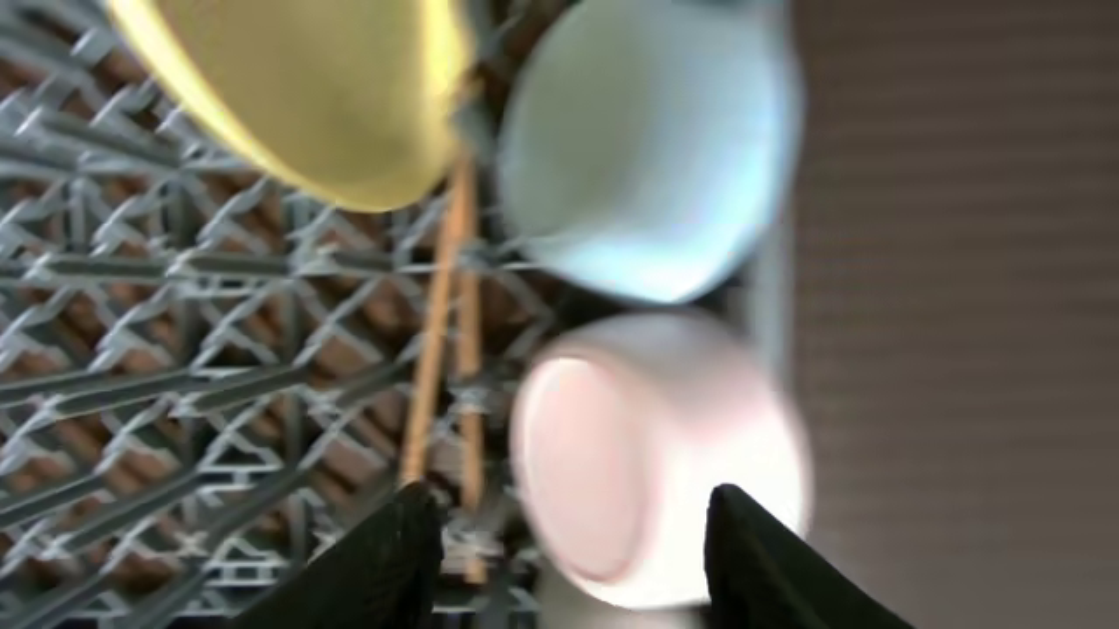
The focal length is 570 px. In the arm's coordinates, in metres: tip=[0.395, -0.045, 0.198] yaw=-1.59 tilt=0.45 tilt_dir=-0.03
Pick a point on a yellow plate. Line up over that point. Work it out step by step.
Yellow plate: at (317, 81)
Going straight down, the gripper lands at: (558, 405)
Offset right in the picture: about -0.083 m
Offset up in the picture: about 0.112 m
Picture right, in the arm's axes = (cos(yaw), sin(yaw)) = (cos(-1.59), sin(-1.59)) = (-0.019, -1.000)
Picture up, in the arm's axes = (-sin(yaw), cos(yaw)) = (1.000, -0.019)
Move = offset right * picture right + offset up * picture up = -0.083 * (-0.019, -1.000) + 0.112 * (1.000, -0.019) = (0.114, 0.081) m
Target = tip + move = (0.395, -0.045) + (0.114, 0.081) = (0.509, 0.036) m
Length of the move = sqrt(0.114^2 + 0.081^2) = 0.140 m
Lined up before moving (within 0.02 m)? 0.140 >= 0.02, so no
